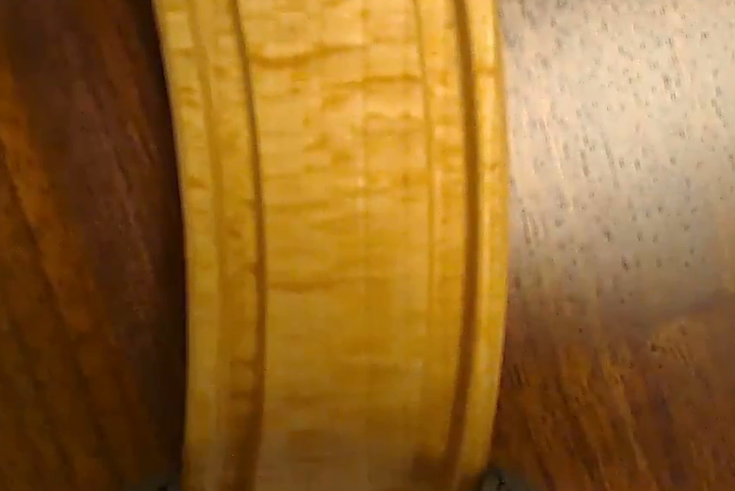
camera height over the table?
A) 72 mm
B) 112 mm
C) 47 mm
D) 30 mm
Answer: B
